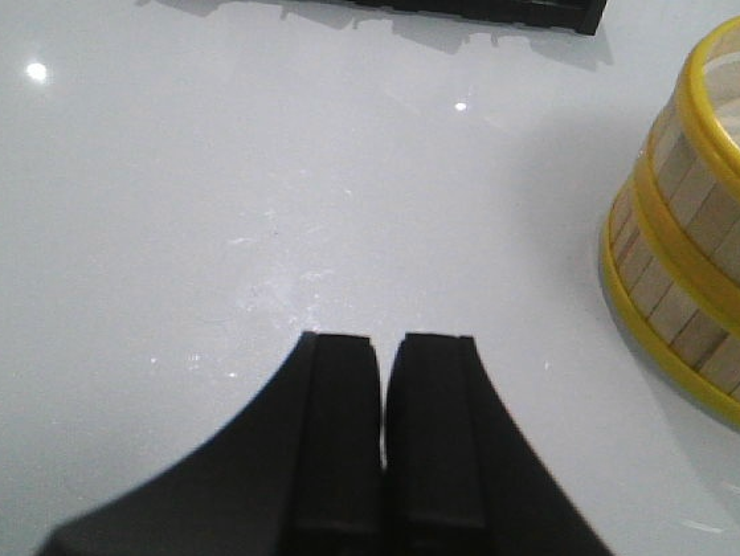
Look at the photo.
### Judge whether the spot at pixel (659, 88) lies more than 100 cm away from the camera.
no

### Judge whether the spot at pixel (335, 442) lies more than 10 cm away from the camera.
no

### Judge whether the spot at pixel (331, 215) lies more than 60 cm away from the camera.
no

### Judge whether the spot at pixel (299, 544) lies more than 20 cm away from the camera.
no

